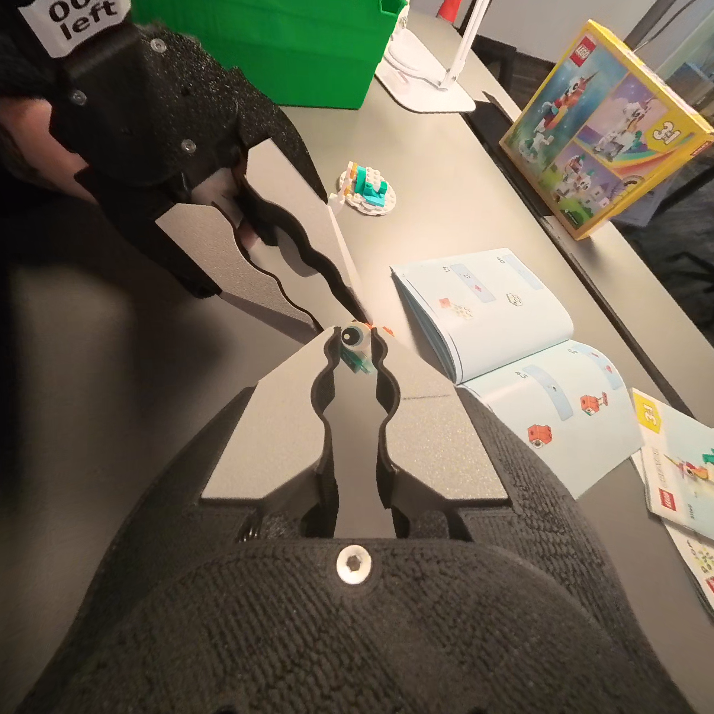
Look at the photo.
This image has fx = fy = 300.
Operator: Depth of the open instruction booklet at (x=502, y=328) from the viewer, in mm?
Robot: 278 millimeters
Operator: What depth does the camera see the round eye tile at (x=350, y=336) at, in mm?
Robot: 156 millimeters
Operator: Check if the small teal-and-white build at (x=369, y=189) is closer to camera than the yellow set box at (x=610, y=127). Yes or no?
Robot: yes
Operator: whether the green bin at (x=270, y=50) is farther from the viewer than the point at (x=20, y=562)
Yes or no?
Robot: yes
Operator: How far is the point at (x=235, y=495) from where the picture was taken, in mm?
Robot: 65 millimeters
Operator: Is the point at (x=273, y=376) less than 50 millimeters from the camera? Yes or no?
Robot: no
